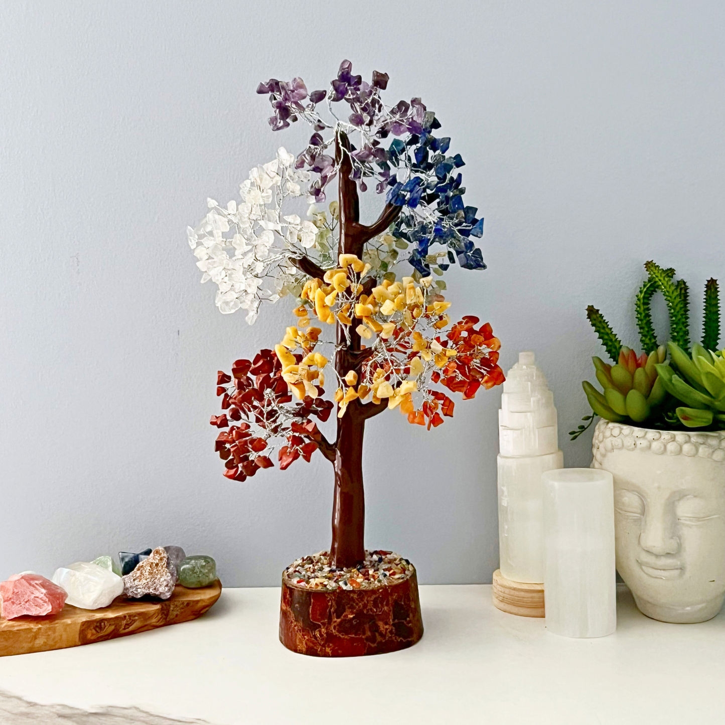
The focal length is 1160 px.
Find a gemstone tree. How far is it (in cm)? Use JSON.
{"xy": [343, 288], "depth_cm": 57.0}
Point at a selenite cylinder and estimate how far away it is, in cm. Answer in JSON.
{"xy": [579, 552], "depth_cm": 61.1}
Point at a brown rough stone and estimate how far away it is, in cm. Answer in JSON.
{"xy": [350, 619], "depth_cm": 59.1}
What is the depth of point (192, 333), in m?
0.690
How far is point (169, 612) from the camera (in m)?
0.639
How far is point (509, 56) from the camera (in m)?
0.685
